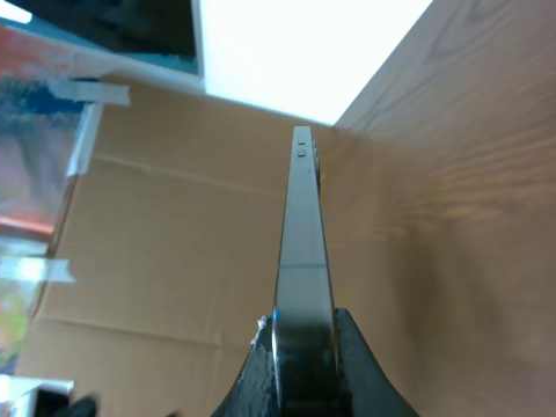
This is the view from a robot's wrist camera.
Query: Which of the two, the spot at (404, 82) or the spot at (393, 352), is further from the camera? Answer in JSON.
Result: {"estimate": "spot at (404, 82)"}
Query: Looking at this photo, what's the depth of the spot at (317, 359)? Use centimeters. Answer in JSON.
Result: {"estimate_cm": 6.5}
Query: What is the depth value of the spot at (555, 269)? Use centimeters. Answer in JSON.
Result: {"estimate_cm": 24.2}
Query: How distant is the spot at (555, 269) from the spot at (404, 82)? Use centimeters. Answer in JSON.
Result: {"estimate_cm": 41.3}
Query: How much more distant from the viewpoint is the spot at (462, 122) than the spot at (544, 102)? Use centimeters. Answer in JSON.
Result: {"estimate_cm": 10.9}
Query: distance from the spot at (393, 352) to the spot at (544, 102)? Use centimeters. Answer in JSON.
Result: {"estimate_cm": 30.1}
